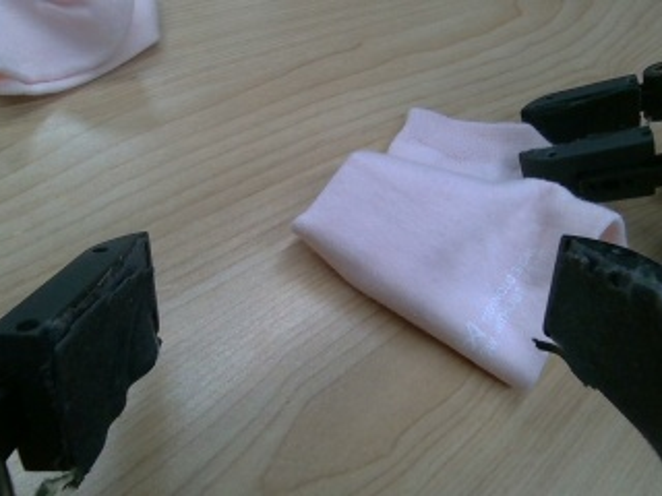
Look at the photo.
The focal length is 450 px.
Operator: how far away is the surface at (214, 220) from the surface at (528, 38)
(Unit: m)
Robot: Measured point to point, the surface at (528, 38) and the surface at (214, 220) are 0.225m apart.
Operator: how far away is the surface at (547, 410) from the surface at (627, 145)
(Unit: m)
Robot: Measured point to point, the surface at (627, 145) and the surface at (547, 410) are 0.088m apart.
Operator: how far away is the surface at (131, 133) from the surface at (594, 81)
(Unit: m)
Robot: Measured point to point, the surface at (594, 81) and the surface at (131, 133) are 0.242m apart.
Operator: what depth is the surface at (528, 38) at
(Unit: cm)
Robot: Seen from the camera, the surface at (528, 38) lies at a depth of 26.4cm.
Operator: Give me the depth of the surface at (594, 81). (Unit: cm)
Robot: Along the camera's viewing axis, the surface at (594, 81) is 25.3cm out.
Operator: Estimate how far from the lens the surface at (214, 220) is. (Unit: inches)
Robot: The camera sees the surface at (214, 220) at a depth of 5.6in.
